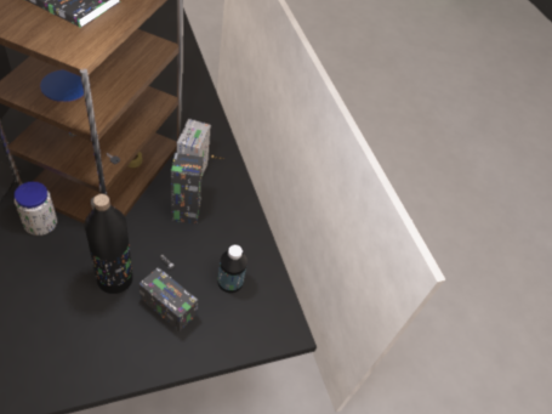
(1) From the viewpoint of this shot, is the point at (96, 55) under 0.4 m away? (Y/N)
Solution: N.
(2) Depth reading at the bottle near (232, 270) in metres?
Solution: Approximately 1.26 m.
(3) how far is it the point at (80, 45) to the jar near (35, 208)
Use metres.
Solution: Approximately 0.45 m.
